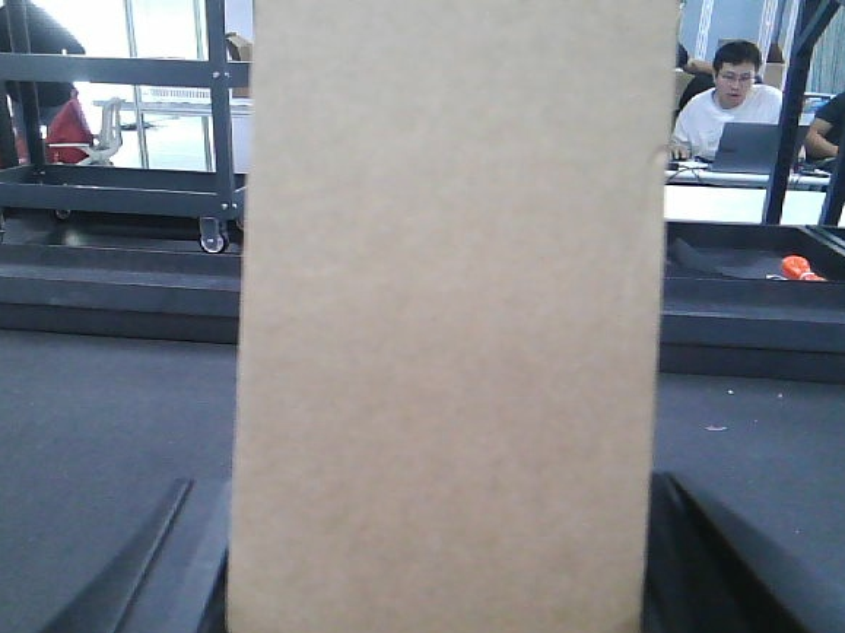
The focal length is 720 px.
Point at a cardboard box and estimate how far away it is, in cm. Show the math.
Pixel: (442, 365)
Endpoints: (240, 339), (657, 359)
Size in pixels = √((657 − 240)² + (359 − 339)²) = 417 px
True size ≈ 4.9 cm
Distance = focal length × true size / size in pixels = 720 × 4.9 / 417 = 8.5 cm
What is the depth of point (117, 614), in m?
0.076
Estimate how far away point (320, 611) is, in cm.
8.4
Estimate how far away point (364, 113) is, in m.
0.082
